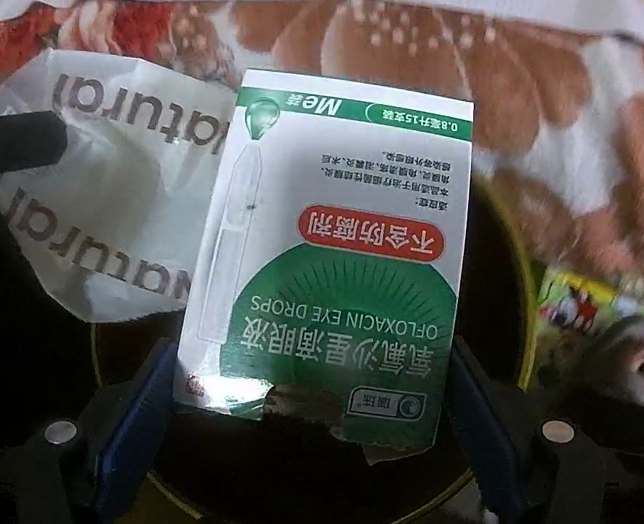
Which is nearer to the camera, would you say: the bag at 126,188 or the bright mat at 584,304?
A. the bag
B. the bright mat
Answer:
A. the bag
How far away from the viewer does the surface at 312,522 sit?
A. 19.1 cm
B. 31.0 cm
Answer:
A. 19.1 cm
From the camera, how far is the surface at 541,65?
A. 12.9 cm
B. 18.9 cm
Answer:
B. 18.9 cm
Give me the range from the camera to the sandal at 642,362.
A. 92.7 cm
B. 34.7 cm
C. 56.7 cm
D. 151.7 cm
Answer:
B. 34.7 cm
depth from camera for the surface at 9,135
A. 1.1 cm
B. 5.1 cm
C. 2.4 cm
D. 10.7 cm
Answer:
D. 10.7 cm
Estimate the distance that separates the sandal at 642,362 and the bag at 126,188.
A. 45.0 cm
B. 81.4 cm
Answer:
A. 45.0 cm
